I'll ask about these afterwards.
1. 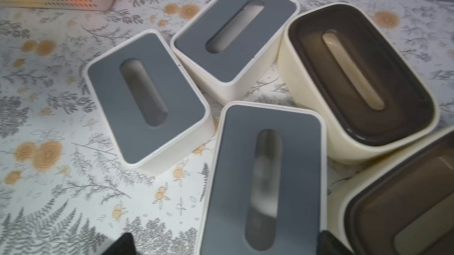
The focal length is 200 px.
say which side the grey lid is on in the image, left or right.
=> Left.
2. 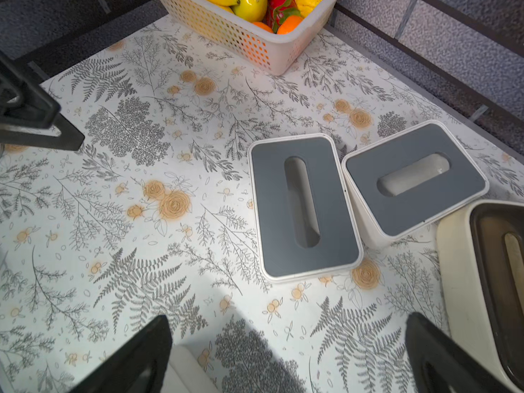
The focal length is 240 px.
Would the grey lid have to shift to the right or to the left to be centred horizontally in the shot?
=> Left.
